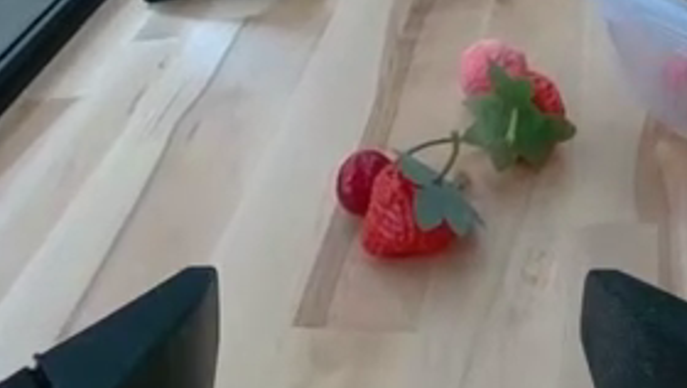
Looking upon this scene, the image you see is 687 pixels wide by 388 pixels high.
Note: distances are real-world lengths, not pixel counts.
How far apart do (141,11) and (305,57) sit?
0.161 m

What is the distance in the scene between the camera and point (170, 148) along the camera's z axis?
0.383 metres

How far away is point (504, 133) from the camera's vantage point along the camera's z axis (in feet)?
0.946

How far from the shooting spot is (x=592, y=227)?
27.2cm

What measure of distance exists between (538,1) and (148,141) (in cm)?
20.5

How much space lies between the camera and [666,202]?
27.2 centimetres

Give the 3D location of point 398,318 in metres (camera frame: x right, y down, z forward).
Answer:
(0.018, 0.041, 0.266)

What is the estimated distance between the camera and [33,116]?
1.460 feet

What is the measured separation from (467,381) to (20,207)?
0.791 feet

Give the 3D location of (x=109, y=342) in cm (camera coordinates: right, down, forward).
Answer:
(-2.4, 1.5, 8.1)

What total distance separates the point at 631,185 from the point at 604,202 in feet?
0.040

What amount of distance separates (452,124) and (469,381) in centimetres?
13.1

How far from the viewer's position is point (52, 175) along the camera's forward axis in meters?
0.392

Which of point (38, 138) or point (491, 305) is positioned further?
point (38, 138)

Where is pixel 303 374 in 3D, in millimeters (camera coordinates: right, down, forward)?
(-13, 58, 261)

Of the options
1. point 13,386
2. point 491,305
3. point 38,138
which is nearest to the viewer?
point 13,386

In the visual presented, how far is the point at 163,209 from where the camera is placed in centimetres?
34.6

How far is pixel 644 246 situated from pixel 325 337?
109 millimetres

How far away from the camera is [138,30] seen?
19.45 inches

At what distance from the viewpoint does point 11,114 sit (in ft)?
1.492

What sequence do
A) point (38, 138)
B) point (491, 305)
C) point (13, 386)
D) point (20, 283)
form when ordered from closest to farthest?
point (13, 386) < point (491, 305) < point (20, 283) < point (38, 138)

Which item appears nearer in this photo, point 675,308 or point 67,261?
point 675,308
